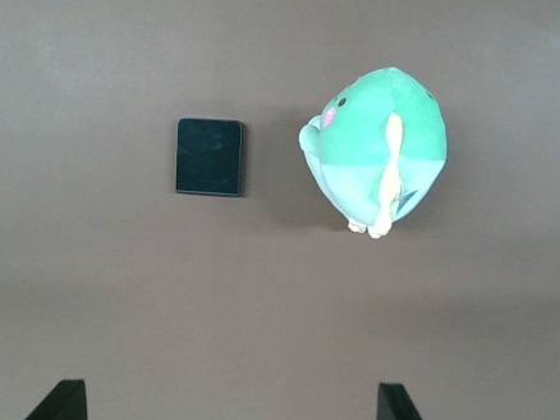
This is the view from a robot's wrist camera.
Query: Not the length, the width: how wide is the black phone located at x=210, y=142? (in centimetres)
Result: 7.4
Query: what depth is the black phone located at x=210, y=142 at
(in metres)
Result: 0.552
